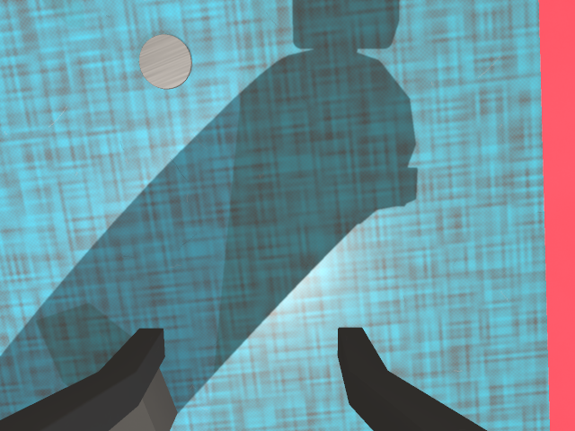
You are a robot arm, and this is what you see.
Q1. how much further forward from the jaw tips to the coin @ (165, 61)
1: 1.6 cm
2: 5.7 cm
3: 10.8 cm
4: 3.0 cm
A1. 3

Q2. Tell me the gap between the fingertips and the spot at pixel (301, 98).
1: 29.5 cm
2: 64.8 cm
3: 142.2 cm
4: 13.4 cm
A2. 4

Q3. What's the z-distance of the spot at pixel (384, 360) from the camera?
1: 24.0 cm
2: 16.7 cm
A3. 1

